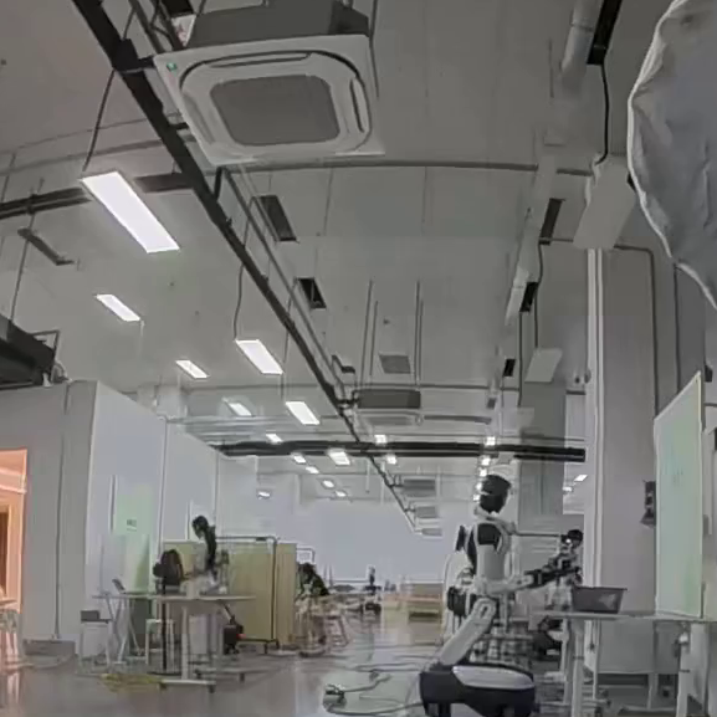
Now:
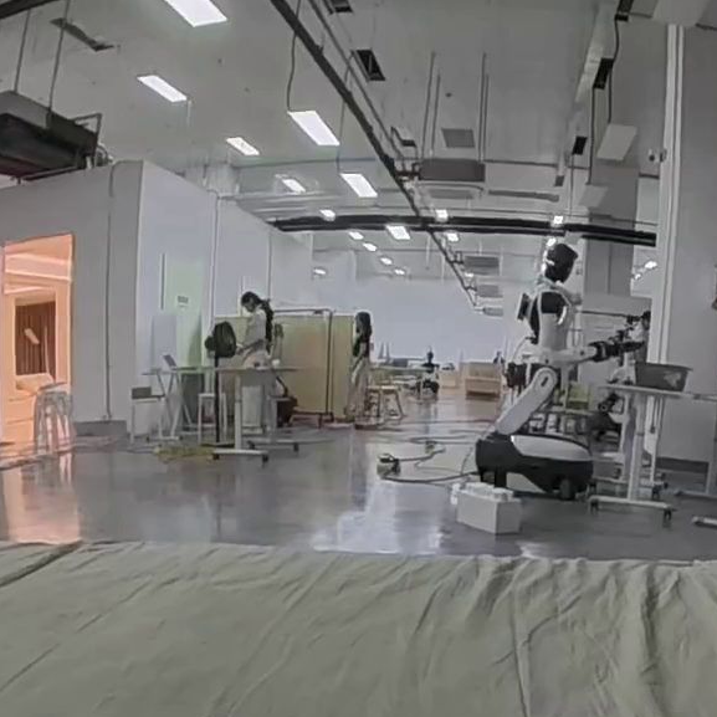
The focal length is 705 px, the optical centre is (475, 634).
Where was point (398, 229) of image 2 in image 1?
[339, 454]
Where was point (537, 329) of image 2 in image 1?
[475, 561]
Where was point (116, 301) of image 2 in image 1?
[67, 520]
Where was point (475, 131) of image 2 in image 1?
[410, 357]
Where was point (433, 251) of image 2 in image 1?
[372, 475]
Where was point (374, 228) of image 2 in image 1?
[316, 452]
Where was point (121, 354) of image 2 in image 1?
[71, 575]
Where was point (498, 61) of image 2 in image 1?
[432, 289]
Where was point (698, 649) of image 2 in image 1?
out of view
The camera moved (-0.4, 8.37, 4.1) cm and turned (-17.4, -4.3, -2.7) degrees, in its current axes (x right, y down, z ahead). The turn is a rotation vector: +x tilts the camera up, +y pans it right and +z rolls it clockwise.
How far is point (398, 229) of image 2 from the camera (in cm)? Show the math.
Same point in image 1: (339, 454)
Lens distortion: too large to triangulate
Depth ≈ 659.1 cm
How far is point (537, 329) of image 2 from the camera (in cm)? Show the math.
Same point in image 1: (475, 561)
Lens distortion: too large to triangulate
Depth ≈ 387.1 cm
